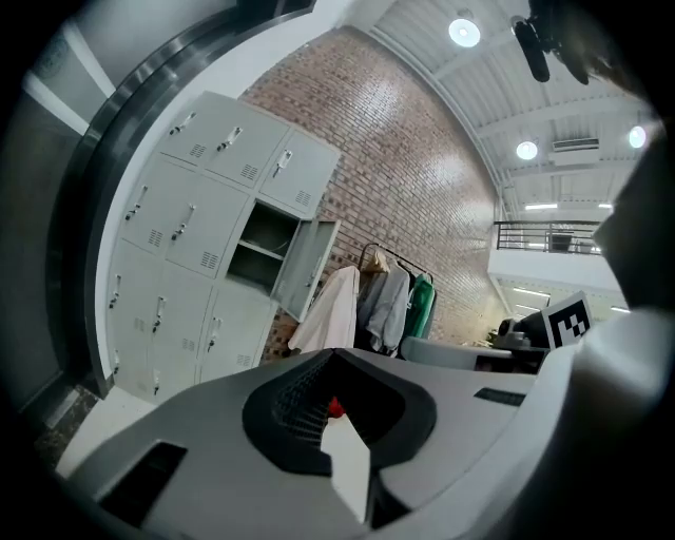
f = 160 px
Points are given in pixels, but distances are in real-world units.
Quick check: how far is the spot at 330,233 from the spot at 445,316? No need to be exact. 275 centimetres or so.
Estimate the true distance between the spot at 369,205 and the spot at 478,285. No need to be exact. Somewhere around 361 centimetres.
What's the depth of the spot at 460,237 in this frame? No need to be exact. I'd estimate 233 centimetres.
Identify whichever of the spot at 369,205 and the spot at 232,159 lies farther from the camera. The spot at 369,205, I'd say.
Estimate how far from the lens the spot at 478,285 is. No need to be exact. It's about 302 centimetres away.
